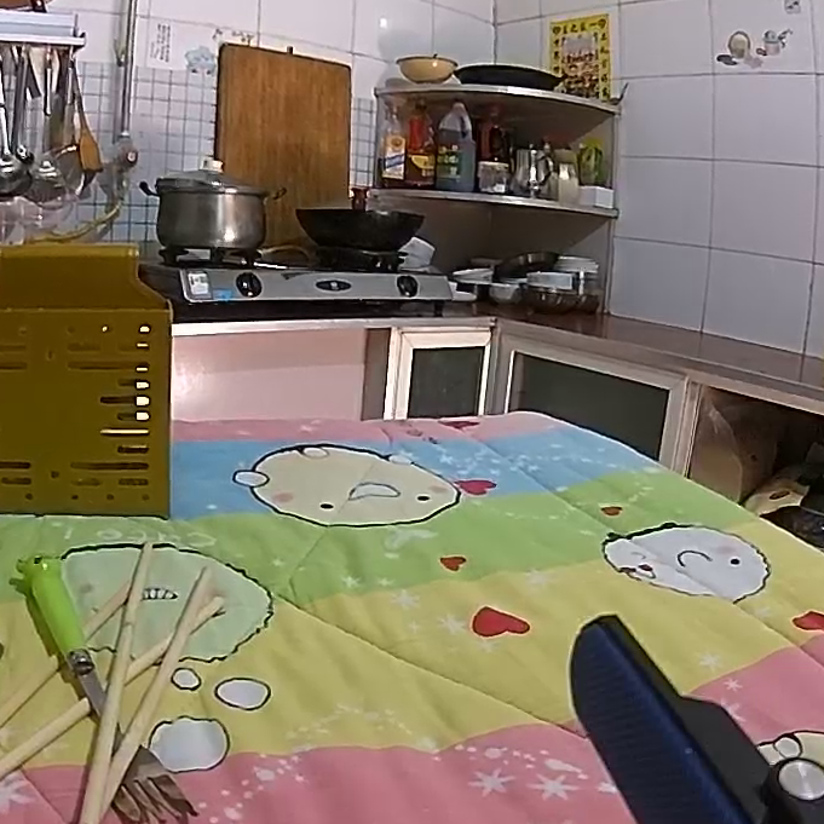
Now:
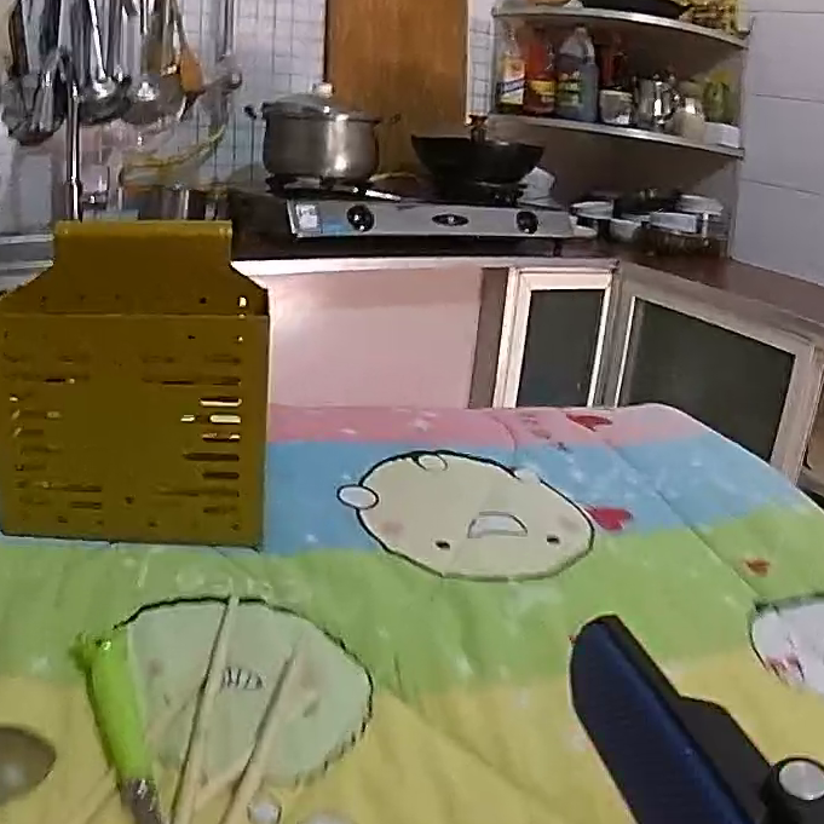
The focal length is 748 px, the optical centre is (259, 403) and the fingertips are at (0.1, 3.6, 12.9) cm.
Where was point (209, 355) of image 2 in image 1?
[127, 345]
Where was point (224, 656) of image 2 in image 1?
[143, 580]
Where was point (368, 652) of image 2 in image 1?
[266, 576]
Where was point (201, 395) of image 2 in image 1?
[119, 379]
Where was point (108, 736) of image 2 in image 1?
[48, 630]
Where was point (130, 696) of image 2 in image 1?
[66, 601]
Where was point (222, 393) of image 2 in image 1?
[137, 378]
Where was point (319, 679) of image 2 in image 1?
[225, 592]
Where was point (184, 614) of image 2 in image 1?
[106, 555]
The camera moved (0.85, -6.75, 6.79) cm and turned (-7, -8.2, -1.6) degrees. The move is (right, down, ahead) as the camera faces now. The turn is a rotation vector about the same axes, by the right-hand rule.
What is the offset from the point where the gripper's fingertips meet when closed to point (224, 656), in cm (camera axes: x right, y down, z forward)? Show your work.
Match in image 1: (143, 580)
Lens distortion: small
Corrected for the turn = (143, 580) rotated by (7, 8.2, 1.6) degrees = (249, 482)
Disparity in y = 482 − 656 = -174 px
Pixels from centre = 482 − 403 = 79 px
Depth = (focal length × move down − pixels from centre × move ahead) ÷ disparity = (748 × (-6.75) − 79 × 6.79) ÷ (-174) = (-5049 − 536.41) ÷ (-174) = -5585.41 ÷ (-174) = 32.1 cm
Right of the camera ≈ -1.5 cm
Down from the camera ≈ 11.3 cm
Offset = (right, down, depth) − fingertips = (-1.5, 11.3, 32.1) − (0.1, 3.6, 12.9) = (-1.6, 7.7, 19.2) cm
Would the fingertips close on that exact spot? no
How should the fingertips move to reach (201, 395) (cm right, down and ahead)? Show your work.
Match in image 1: (119, 379)
Lens distortion: small
Corrected for the turn = (119, 379) rotated by (7, 8.2, 1.6) degrees = (229, 285)
Disparity in y = 285 − 395 = -110 px
Pixels from centre = 285 − 403 = -118 px
Depth = (focal length × move down − pixels from centre × move ahead) ÷ disparity = (748 × (-6.75) − (-118) × 6.79) ÷ (-110) = (-5049 − (-801.22)) ÷ (-110) = -4247.78 ÷ (-110) = 38.6 cm
Right of the camera = (x − centre x) × depth ÷ focal length = (201 − 259) × 38.6 ÷ 748 = -3.0 cm
Down from the camera = (y − centre y) × depth ÷ focal length = (395 − 403) × 38.6 ÷ 748 = -0.4 cm
Offset = (right, down, depth) − fingertips = (-3.0, -0.4, 38.6) − (0.1, 3.6, 12.9) = (-3.1, -4.0, 25.7) cm
Would the fingertips close on that exact spot? no
